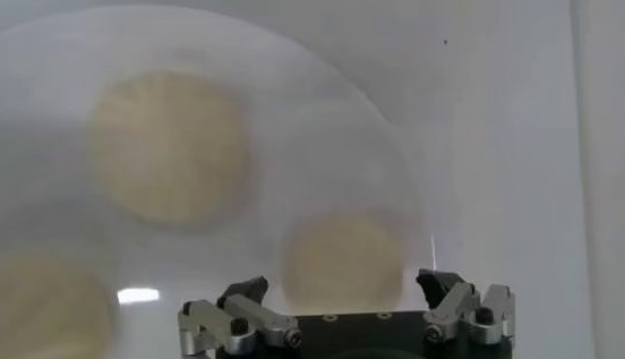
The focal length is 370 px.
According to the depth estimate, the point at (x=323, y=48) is 10.4 inches from the camera.
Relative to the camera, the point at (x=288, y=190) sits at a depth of 9.5 inches.
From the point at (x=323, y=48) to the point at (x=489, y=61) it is 6.1 inches.
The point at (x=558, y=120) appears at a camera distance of 13.6 inches.
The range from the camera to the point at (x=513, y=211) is 12.5 inches.
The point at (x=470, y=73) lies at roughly 12.2 inches from the camera.
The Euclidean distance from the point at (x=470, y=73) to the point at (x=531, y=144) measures 3.5 inches.
